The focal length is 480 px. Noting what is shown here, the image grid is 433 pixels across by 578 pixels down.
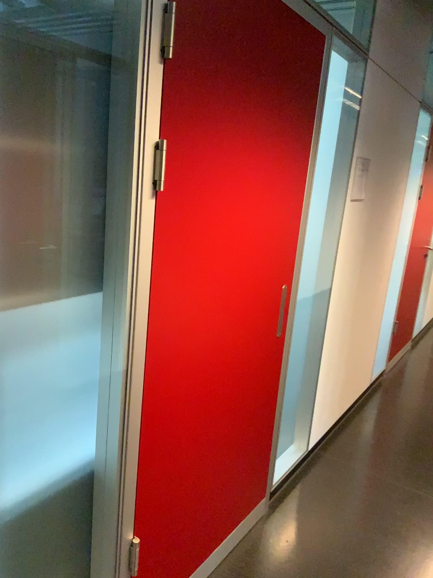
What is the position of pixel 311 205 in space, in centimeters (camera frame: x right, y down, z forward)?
(46, -37, 229)

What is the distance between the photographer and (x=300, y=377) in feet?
8.51

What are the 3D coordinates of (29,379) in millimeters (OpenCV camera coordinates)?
(-431, 223, 1109)

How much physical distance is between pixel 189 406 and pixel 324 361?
130 cm

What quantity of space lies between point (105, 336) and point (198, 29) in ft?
2.68

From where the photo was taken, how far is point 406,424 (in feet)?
10.9

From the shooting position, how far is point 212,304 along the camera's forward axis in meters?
1.54

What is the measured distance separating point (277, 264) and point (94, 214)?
2.94 feet

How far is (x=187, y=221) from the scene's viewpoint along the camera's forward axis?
1.34m

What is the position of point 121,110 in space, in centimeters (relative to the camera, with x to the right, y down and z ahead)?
(-22, -40, 112)

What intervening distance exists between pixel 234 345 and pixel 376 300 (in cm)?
201

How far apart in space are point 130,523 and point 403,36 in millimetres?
2836

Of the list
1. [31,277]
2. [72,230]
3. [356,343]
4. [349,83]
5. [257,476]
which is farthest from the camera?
[356,343]

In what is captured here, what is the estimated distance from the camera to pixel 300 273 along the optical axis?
7.31ft

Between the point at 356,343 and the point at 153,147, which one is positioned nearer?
the point at 153,147

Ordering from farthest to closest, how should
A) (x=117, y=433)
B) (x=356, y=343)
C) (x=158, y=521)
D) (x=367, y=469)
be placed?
1. (x=356, y=343)
2. (x=367, y=469)
3. (x=158, y=521)
4. (x=117, y=433)

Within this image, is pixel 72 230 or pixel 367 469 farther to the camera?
pixel 367 469

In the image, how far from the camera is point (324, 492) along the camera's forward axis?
8.16ft

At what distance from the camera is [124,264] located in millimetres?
1190

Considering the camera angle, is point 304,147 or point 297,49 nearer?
point 297,49

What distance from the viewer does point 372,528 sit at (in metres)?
2.26

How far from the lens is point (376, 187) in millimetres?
2854

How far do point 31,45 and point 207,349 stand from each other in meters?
0.99
